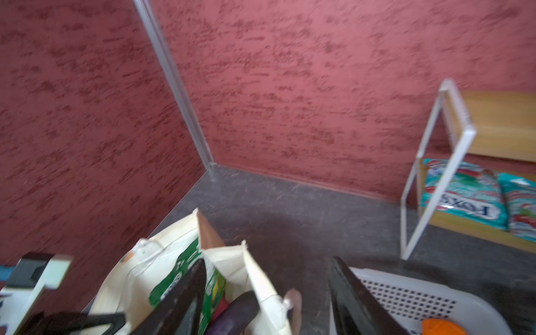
the purple eggplant left/right from fingers	54 mm left
the green packet approach depth from the fingertips	175 mm
sideways move to the green packet	99 mm left
remaining stroke from fingertips to the purple eggplant	121 mm
wrist-cam vertical offset from the tool axis to the green packet	300 mm down
